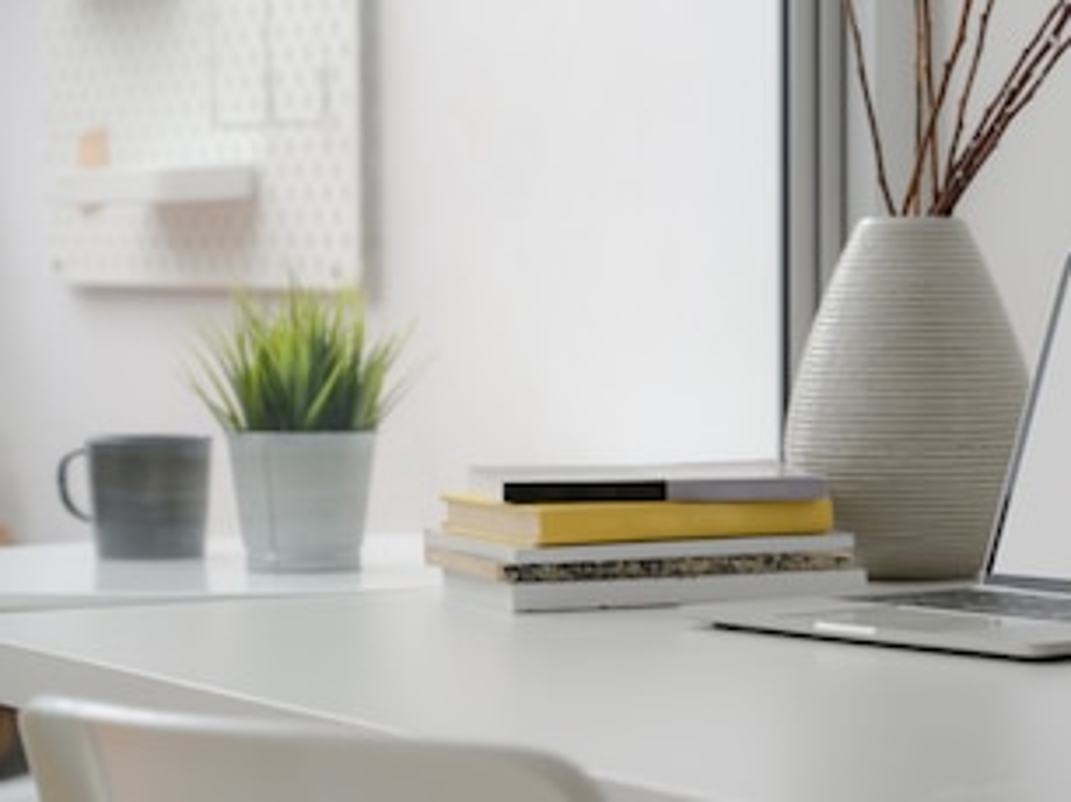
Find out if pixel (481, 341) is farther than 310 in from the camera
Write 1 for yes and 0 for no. 0
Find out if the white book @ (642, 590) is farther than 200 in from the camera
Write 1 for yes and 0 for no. 0
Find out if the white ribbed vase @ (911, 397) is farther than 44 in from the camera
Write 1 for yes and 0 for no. 1
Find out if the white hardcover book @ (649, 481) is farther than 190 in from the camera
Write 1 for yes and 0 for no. 0
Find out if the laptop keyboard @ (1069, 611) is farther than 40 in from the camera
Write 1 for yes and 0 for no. 1
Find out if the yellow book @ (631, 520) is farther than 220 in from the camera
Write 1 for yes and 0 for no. 0
